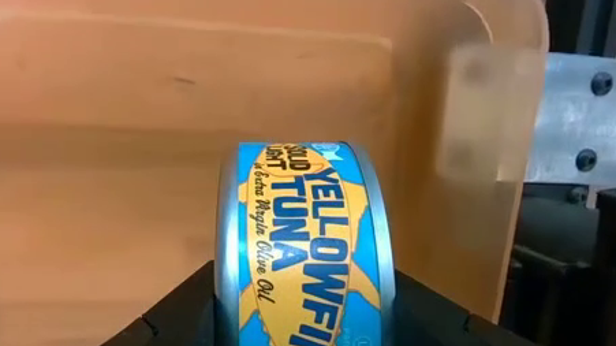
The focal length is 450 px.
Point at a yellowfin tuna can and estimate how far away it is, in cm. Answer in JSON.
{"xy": [301, 308], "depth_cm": 8.2}
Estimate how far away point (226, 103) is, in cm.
17.5
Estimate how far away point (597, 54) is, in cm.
18.2
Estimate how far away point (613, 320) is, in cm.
9.1
